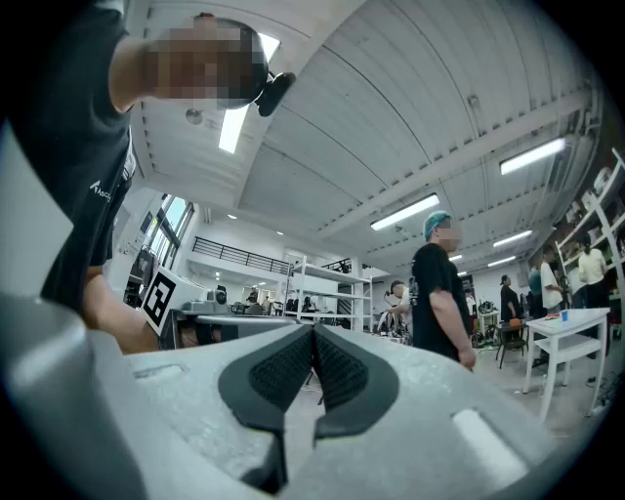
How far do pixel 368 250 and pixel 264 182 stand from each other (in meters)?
3.654

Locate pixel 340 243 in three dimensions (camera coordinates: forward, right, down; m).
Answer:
(4.300, 0.806, -0.221)

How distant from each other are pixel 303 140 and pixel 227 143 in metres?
0.925

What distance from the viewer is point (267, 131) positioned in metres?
1.512

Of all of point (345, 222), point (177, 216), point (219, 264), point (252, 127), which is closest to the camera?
point (252, 127)

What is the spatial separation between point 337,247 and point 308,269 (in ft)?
6.027

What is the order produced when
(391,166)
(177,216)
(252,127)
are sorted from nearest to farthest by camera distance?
1. (252,127)
2. (391,166)
3. (177,216)

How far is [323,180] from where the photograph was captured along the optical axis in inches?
88.18

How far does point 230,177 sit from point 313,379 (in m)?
3.541

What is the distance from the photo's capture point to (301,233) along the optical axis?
361.8 cm

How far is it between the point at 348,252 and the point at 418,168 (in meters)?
3.111

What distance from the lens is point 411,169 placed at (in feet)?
5.893

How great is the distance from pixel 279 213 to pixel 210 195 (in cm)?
151.0

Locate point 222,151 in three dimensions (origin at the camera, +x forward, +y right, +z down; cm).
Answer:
(175.5, -136.0, -148.9)

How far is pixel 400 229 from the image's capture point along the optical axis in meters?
2.579

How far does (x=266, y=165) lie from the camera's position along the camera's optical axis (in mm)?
2026

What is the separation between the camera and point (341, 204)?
276.7 cm

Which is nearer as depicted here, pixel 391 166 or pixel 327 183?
pixel 391 166

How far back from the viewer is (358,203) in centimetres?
268.5

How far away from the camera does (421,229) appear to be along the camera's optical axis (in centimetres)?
323.0

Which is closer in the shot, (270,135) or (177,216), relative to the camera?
(270,135)

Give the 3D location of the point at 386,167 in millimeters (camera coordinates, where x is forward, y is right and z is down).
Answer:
(1862, 1072, -1227)

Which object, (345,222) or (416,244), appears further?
(416,244)
